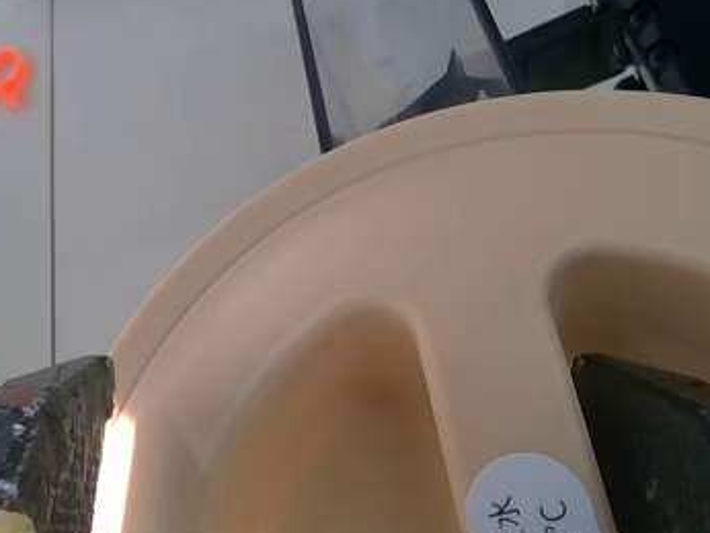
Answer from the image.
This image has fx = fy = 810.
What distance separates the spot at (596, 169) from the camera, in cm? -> 11.1 cm.
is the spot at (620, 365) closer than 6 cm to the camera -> Nope.
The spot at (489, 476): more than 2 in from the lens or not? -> Yep.
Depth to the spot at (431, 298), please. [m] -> 0.103 m.
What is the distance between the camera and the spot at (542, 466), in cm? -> 8.4 cm.
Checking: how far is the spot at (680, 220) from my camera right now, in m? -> 0.105 m.
